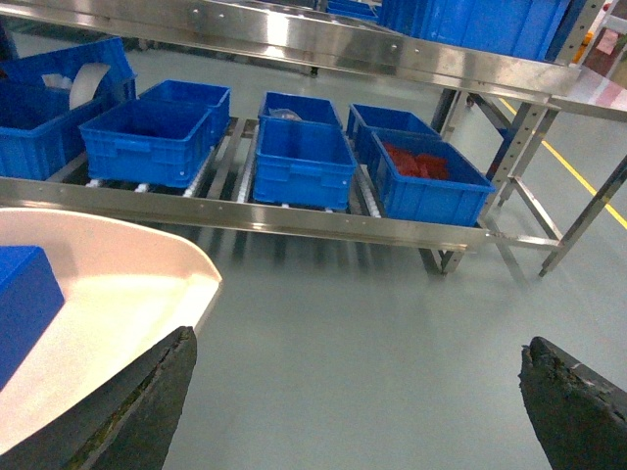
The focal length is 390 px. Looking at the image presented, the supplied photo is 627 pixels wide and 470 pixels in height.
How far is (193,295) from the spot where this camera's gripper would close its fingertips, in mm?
191

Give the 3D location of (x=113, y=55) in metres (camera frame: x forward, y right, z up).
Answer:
(1.745, -0.924, 0.843)

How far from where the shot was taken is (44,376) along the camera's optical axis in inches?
8.70

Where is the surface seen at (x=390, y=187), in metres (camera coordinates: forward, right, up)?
(1.344, 0.242, 0.191)

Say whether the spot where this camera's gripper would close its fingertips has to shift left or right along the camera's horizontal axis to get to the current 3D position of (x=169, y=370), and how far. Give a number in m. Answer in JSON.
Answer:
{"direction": "left", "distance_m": 0.041}

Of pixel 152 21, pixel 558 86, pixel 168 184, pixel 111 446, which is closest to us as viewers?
pixel 111 446

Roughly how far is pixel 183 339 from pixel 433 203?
134.4cm

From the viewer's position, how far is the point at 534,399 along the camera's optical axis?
98mm

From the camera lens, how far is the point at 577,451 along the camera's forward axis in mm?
82

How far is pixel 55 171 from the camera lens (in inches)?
48.57

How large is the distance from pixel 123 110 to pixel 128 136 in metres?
0.356

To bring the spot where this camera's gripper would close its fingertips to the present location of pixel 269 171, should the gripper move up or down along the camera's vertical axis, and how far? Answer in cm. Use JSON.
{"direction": "up", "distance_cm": 25.5}

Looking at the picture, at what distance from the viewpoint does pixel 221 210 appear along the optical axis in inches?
49.69

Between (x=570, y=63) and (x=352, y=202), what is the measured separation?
0.763 metres

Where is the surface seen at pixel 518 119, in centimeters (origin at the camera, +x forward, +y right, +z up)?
(131.5, 67.2, 41.7)

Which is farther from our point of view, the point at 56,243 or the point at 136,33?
the point at 136,33

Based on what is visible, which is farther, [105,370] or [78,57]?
[78,57]

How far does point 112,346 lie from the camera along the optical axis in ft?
0.788

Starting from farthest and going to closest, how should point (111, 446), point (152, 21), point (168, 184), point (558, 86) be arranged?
point (168, 184) > point (558, 86) > point (152, 21) > point (111, 446)

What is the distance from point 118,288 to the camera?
27.3cm

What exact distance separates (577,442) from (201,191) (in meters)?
1.453

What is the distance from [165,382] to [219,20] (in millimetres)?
985

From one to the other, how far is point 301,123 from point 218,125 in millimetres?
392

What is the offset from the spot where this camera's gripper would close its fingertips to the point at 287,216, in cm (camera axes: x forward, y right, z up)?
(119.9, -11.5, 11.0)

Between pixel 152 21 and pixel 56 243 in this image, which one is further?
pixel 152 21

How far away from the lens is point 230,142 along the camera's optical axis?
1.712 m

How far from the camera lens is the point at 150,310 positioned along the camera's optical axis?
0.261 metres
